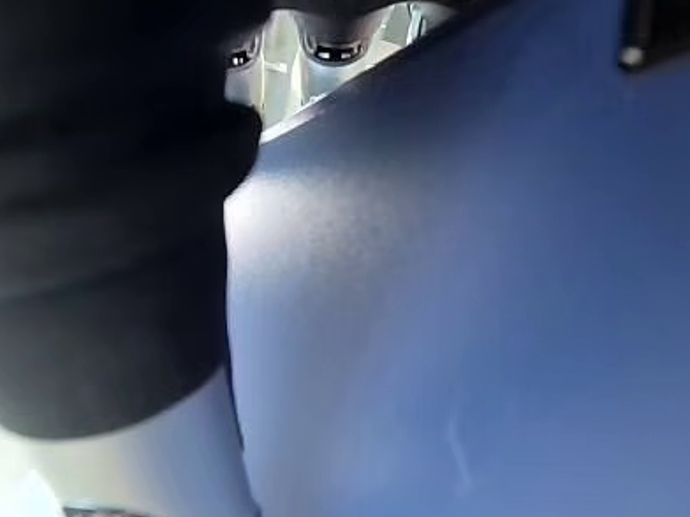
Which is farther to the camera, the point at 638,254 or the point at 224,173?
the point at 638,254

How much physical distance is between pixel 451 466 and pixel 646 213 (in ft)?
0.181

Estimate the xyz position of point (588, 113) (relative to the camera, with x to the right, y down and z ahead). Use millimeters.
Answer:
(39, -23, 97)

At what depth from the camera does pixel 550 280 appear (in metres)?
0.099

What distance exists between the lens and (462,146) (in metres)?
0.112

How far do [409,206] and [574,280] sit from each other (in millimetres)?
37

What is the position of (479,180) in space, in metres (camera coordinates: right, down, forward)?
(0.025, -0.015, 0.110)

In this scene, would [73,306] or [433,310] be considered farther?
[433,310]

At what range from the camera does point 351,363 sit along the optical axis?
0.121 meters

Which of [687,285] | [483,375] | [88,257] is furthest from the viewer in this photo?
[483,375]

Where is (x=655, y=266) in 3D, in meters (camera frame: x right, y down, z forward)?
(0.045, 0.002, 0.087)

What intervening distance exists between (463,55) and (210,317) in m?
0.077

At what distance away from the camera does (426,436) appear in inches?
4.26

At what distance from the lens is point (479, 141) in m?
0.110

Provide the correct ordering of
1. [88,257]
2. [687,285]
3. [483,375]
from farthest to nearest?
[483,375]
[687,285]
[88,257]

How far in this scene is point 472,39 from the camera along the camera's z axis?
112 mm

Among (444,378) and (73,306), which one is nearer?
(73,306)

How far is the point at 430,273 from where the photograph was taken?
0.115 m

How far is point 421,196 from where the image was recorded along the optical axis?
0.386 ft

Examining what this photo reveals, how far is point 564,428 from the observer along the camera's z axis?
9.4 cm

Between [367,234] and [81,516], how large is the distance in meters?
0.082

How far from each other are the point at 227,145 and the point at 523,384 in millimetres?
69

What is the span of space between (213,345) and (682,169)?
71mm
